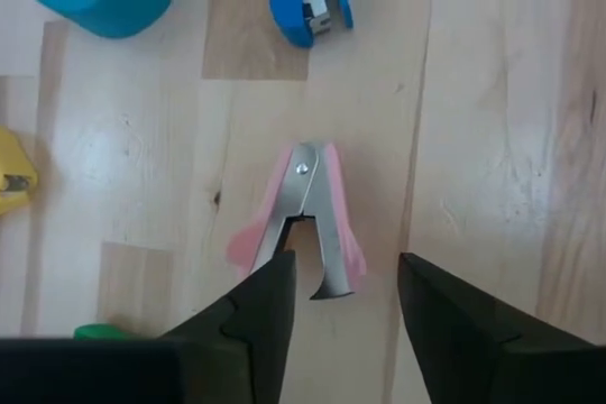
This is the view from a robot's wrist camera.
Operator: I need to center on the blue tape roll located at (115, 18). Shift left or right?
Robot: left
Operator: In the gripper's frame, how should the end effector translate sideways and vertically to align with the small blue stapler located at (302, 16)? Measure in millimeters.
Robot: left by 15 millimeters, up by 72 millimeters
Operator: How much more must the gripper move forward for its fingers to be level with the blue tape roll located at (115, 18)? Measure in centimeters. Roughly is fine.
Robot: approx. 7 centimeters
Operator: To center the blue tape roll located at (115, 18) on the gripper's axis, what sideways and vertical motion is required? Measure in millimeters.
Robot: left by 91 millimeters, up by 74 millimeters
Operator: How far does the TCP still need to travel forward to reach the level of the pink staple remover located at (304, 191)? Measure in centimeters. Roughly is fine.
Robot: approx. 2 centimeters
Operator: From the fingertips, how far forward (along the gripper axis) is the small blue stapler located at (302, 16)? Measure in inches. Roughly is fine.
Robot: approx. 2 inches
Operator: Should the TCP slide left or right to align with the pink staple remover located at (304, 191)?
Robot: left
